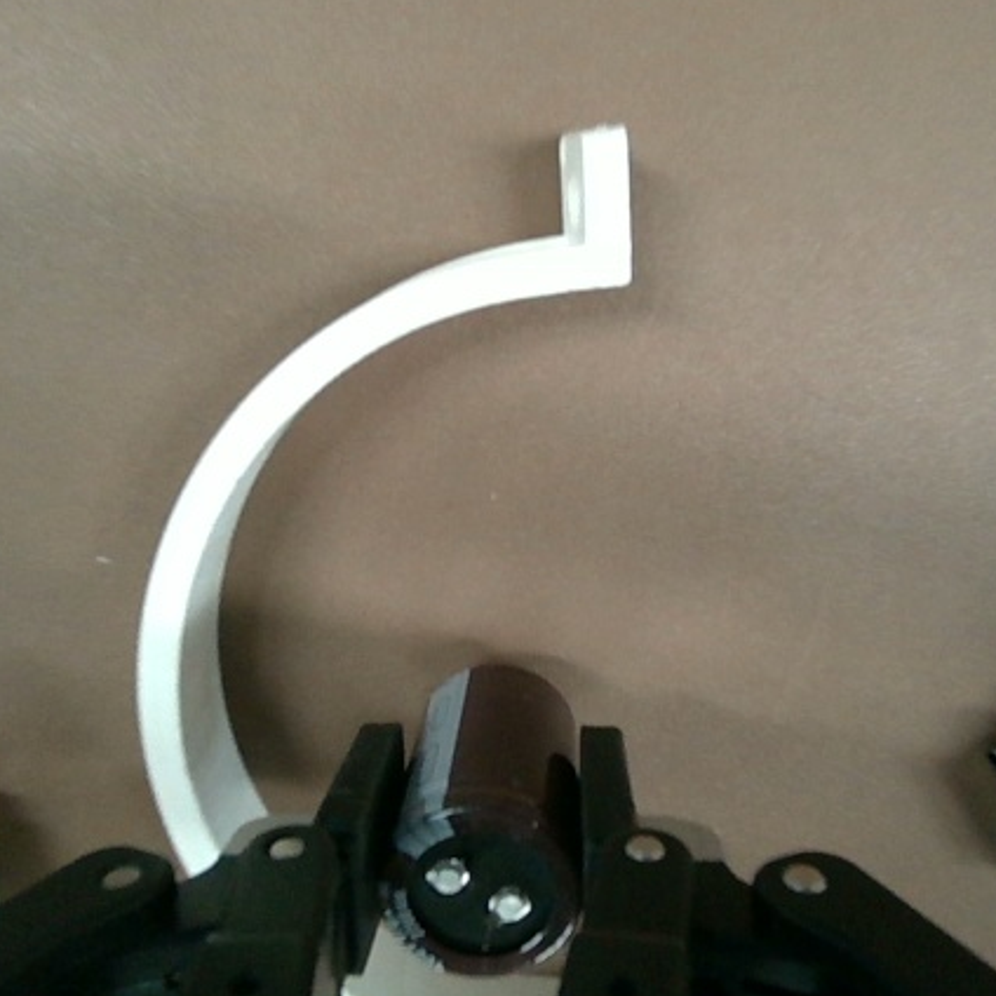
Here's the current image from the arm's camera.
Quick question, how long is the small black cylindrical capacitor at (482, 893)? 53 mm
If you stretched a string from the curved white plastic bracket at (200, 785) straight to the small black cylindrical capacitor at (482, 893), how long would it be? 60 mm
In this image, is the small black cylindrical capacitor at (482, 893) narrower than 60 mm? yes
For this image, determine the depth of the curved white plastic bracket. 159 mm
